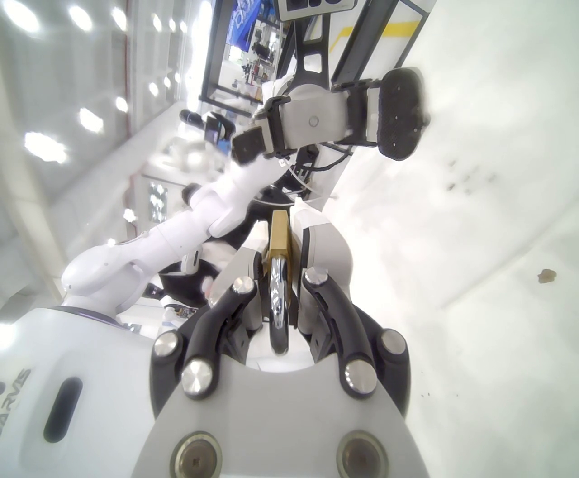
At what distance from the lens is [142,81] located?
13.043 feet

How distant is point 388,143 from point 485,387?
24.7 centimetres

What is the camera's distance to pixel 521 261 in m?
0.188

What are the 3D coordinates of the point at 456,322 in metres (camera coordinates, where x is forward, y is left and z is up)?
(0.232, -0.188, -0.103)

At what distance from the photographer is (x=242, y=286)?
0.081m

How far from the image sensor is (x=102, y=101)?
11.099 feet

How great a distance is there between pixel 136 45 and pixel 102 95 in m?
1.103

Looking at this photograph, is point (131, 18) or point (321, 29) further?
point (131, 18)

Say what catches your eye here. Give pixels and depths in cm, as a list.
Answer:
- chrome shackle (276, 298): 8.9 cm
- brass padlock (280, 236): 10.1 cm

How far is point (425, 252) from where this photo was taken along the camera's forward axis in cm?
28.6

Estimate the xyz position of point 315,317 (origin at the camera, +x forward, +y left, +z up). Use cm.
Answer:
(8.4, -1.1, -3.4)

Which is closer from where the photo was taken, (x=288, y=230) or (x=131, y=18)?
(x=288, y=230)

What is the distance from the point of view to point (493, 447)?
0.169m

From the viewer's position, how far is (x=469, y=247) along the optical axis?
23.5 cm

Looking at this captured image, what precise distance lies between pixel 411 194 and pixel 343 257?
0.954 ft

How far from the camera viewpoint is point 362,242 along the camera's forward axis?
1.359 ft

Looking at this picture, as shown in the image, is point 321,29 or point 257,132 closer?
point 257,132

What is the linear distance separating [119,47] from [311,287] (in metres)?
5.172
